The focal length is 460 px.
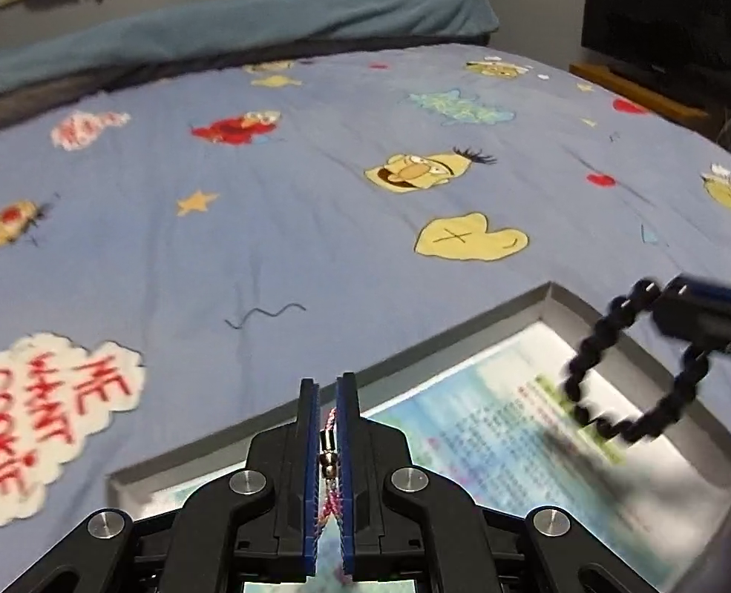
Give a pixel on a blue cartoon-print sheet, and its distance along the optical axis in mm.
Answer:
(256, 206), 436 mm

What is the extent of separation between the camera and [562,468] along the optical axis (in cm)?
22.6

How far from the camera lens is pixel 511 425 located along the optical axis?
0.812 ft

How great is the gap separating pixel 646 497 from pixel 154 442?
284 millimetres

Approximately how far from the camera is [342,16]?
3.032ft

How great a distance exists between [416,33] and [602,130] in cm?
59.7

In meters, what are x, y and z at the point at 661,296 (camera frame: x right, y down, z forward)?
(0.118, 0.001, 0.154)

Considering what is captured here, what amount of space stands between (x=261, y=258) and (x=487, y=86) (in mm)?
597

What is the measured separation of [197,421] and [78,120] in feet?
2.242

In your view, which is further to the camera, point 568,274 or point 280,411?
point 568,274

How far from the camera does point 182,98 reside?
2.379ft

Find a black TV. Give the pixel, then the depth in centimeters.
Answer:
(675, 13), 99.6 centimeters

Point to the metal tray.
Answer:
[486,328]

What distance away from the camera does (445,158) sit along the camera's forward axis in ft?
1.693

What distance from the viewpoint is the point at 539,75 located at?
2.743 feet

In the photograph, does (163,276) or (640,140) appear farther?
(640,140)

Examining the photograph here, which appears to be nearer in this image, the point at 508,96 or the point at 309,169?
the point at 309,169

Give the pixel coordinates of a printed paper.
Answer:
(479, 421)

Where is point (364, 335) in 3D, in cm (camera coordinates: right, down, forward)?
(0.0, 2.6, 30.5)

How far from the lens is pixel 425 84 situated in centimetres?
74.4

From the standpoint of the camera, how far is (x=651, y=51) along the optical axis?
1150 mm

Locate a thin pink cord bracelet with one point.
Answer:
[332,494]

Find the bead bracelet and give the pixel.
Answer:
[597, 354]
